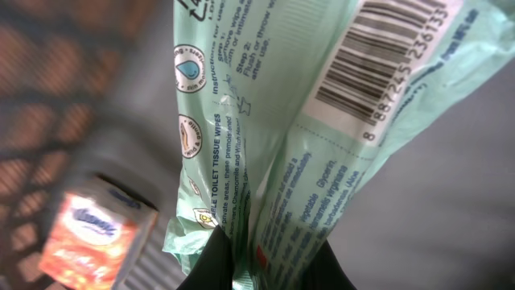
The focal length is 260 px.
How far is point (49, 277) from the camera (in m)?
0.190
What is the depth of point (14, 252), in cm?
17.3
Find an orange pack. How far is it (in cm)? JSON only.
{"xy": [102, 217], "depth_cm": 15.8}
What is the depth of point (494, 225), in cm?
14.0
